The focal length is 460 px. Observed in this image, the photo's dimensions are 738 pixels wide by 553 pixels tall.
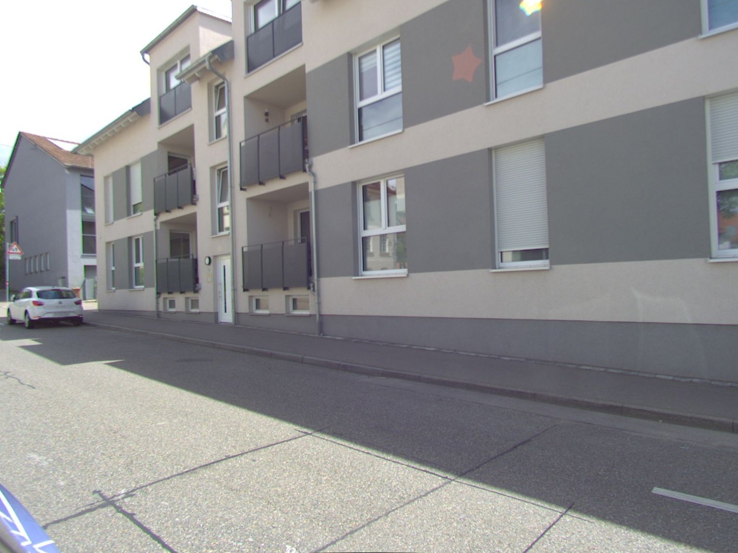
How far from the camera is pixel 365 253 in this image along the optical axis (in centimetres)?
1059

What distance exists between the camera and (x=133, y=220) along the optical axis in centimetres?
1865

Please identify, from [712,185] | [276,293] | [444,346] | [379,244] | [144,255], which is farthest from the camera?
[144,255]

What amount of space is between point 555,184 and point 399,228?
336 cm

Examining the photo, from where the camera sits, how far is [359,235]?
10.5m

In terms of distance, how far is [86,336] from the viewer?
554 inches

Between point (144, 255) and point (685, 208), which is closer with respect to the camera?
point (685, 208)

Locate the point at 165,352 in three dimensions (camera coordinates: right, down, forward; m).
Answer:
(-4.68, 1.69, 10.60)

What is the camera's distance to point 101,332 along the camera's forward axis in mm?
15328

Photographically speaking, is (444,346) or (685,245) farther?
(444,346)

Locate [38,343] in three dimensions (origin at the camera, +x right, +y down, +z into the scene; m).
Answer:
(-8.80, 1.74, 12.30)

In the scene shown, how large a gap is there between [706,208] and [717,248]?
552 millimetres

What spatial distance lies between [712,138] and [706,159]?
35cm

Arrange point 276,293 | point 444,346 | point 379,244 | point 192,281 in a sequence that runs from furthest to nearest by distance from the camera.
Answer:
point 192,281, point 276,293, point 379,244, point 444,346

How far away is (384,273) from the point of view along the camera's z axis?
10003 millimetres

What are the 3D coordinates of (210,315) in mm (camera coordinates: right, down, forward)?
(-5082, 1218, 14730)

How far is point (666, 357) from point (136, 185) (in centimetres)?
1907

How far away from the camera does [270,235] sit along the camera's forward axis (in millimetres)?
13842

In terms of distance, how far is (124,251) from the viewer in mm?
19300

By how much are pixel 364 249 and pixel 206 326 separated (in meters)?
6.53

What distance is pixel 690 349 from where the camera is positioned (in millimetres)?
6212

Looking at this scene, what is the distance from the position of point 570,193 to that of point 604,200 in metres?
0.50
